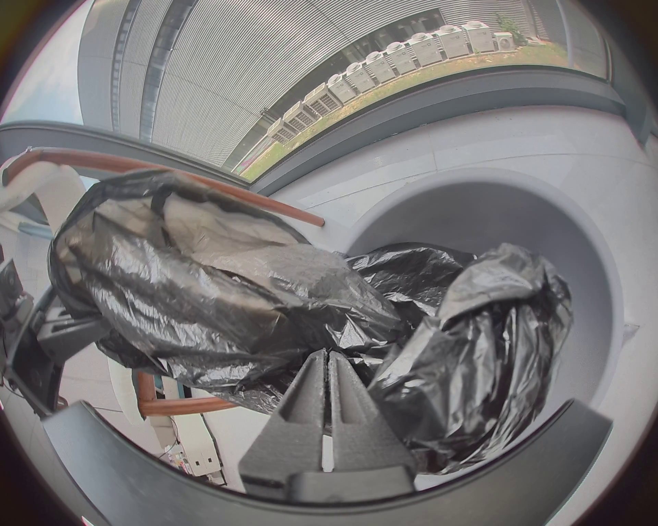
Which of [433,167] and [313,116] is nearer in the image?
[433,167]

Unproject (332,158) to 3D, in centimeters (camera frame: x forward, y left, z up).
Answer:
(50.3, -1.6, 33.3)

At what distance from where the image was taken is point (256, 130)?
1.556ft

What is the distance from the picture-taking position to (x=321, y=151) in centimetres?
48.6

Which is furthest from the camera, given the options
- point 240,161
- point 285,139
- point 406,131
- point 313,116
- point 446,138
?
point 240,161

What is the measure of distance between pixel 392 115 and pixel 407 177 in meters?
0.167

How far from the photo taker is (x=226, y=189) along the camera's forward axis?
10.44 inches

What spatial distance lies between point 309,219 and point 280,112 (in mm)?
342

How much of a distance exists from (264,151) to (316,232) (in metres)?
0.398

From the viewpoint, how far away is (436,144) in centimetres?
31.0

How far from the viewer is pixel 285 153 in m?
0.593

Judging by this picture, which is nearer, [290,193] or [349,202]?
[349,202]

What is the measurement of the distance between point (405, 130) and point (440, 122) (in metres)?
0.092

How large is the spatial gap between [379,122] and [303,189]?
329 millimetres

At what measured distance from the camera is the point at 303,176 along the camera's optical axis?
0.603 m

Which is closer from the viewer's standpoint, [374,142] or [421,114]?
[421,114]

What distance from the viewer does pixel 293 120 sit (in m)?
0.440

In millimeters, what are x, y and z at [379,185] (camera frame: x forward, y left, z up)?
(395, -125, 191)

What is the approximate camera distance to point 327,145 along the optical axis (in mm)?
473

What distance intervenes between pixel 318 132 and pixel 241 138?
275 millimetres

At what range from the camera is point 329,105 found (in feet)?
1.270

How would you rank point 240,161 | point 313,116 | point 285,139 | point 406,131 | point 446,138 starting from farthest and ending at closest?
1. point 240,161
2. point 285,139
3. point 313,116
4. point 406,131
5. point 446,138

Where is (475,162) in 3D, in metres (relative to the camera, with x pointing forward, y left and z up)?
(0.255, -0.290, 0.202)
